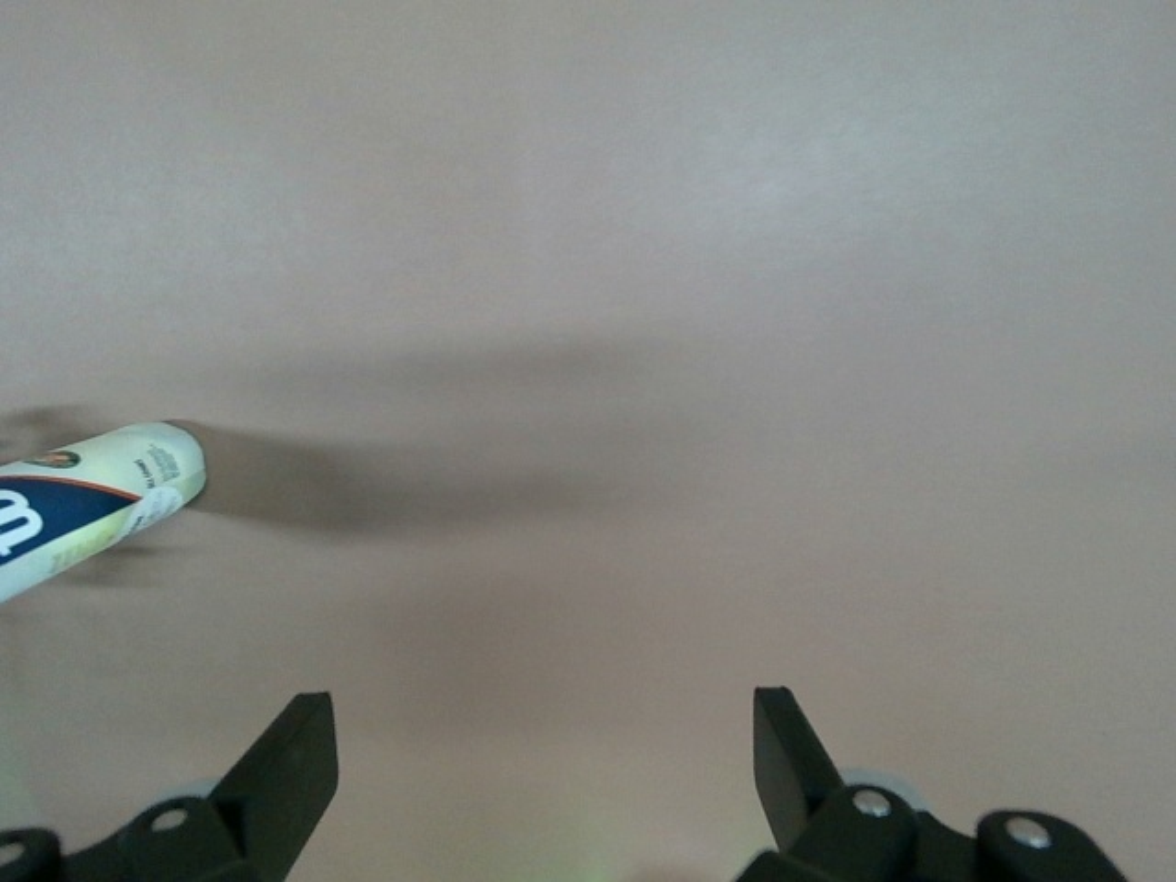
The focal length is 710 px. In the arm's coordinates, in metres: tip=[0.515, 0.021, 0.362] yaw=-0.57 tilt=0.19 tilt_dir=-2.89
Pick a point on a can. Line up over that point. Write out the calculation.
Can: at (79, 497)
Spot straight below the gripper: (636, 400)
Offset right in the picture: about -0.342 m
Offset up in the picture: about -0.040 m
Picture right, in the arm's axes = (cos(yaw), sin(yaw)) = (cos(-0.57), sin(-0.57)) = (0.842, -0.540)
Picture up, in the arm's axes = (-sin(yaw), cos(yaw)) = (0.540, 0.842)
Move = offset right * picture right + offset up * picture up = -0.342 * (0.842, -0.540) + (-0.040) * (0.540, 0.842) = (-0.310, 0.151) m
New position = tip + move = (0.515, 0.021) + (-0.310, 0.151) = (0.205, 0.172) m
Distance to move = sqrt((-0.310)^2 + 0.151^2) = 0.345 m
Lined up to begin with (within 0.02 m)? 0.345 >= 0.02, so no
